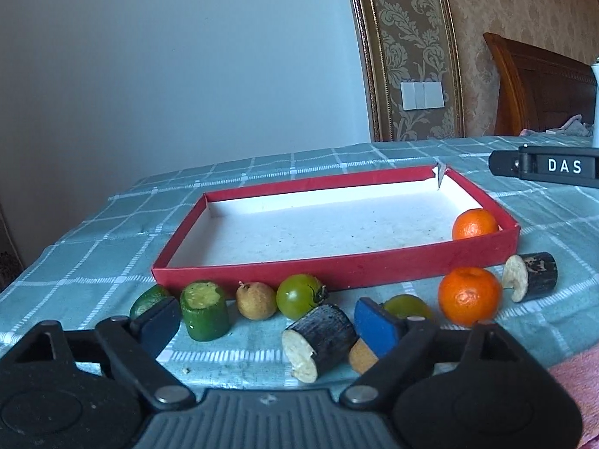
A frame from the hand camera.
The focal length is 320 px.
how far and which way, in camera directions (left/right, up/down, forward/back), is the red box at column 338, row 267 from the small brown fruit at column 256, row 300?
A: 5.9 cm left, 2.1 cm up and 1.0 cm forward
B: 5.9 cm right, 2.1 cm up and 1.0 cm forward
C: 5.9 cm right, 2.1 cm down and 1.0 cm forward
D: 5.9 cm left, 2.1 cm down and 1.0 cm forward
=> B
Is the small brown fruit at column 256, row 300 slimmer than 5 cm?
A: No
B: Yes
=> B
